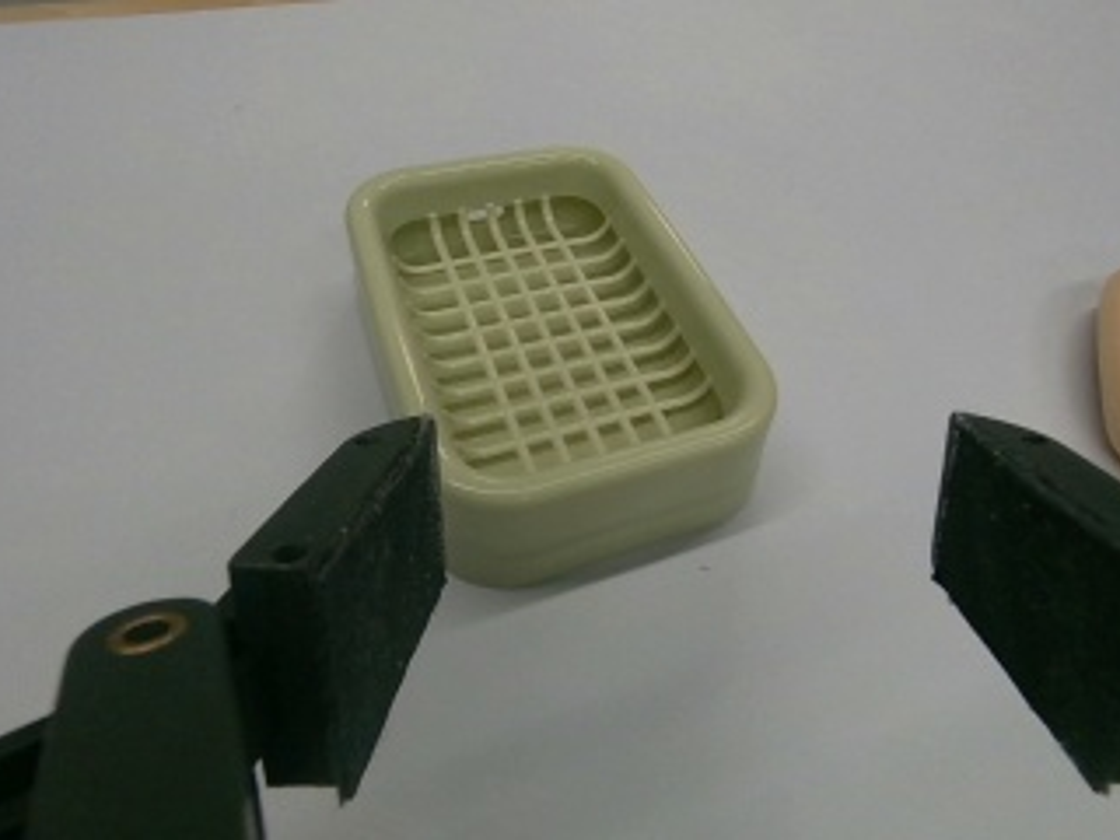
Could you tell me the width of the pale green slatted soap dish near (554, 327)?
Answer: 8.4cm
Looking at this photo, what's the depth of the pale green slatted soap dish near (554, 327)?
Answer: 20.8cm
